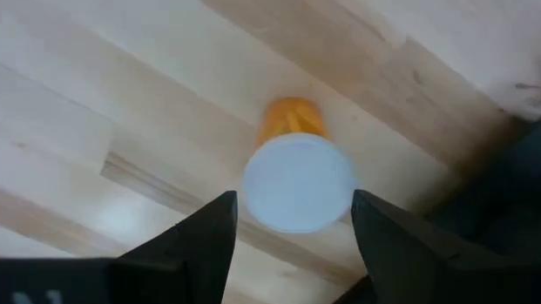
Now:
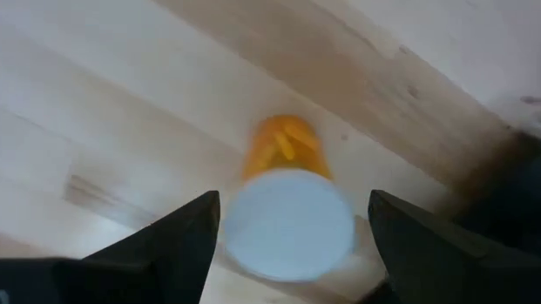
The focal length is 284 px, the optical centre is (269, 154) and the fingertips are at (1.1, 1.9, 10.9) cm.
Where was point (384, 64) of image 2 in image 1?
[393, 54]
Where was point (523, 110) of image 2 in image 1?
[516, 95]
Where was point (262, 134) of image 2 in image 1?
[275, 112]
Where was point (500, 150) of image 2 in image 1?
[494, 132]
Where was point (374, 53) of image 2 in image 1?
[383, 44]
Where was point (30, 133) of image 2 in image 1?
[74, 113]
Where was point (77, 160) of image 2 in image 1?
[115, 138]
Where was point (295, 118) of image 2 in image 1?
[306, 100]
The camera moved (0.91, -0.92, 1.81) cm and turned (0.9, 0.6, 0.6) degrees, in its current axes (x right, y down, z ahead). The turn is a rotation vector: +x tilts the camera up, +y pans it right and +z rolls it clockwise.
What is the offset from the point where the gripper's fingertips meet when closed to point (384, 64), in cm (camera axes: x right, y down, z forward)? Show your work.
Same point in image 1: (393, 54)
Lens distortion: small
Without the rotation = (393, 54) rotated by (-0.9, -0.6, -0.6) degrees = (388, 58)
Parallax in y = 58 - 64 = -6 px, too small to triangulate
Depth ~ 12.6 cm
Right of the camera = (x - centre x) * depth / focal length = (384 - 269) * 12.6 / 284 = 5.1 cm
Down from the camera = (y - centre y) * depth / focal length = (64 - 154) * 12.6 / 284 = -4.0 cm
From the fingertips = (right, down, depth) - fingertips = (5.1, -4.0, 12.6) - (1.1, 1.9, 10.9) = (4.0, -5.9, 1.7) cm
Is that point where the fingertips would close? no
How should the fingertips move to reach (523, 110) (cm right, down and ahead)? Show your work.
Same point in image 1: (516, 95)
Lens distortion: small, but the point shifts too little to triangulate reliably
Depth ~ 13.3 cm
Right of the camera = (x - centre x) * depth / focal length = (523 - 269) * 13.3 / 284 = 11.9 cm
Down from the camera = (y - centre y) * depth / focal length = (110 - 154) * 13.3 / 284 = -2.1 cm
From the fingertips = (right, down, depth) - fingertips = (11.9, -2.1, 13.3) - (1.1, 1.9, 10.9) = (10.8, -4.0, 2.4) cm
Is that point where the fingertips would close? no
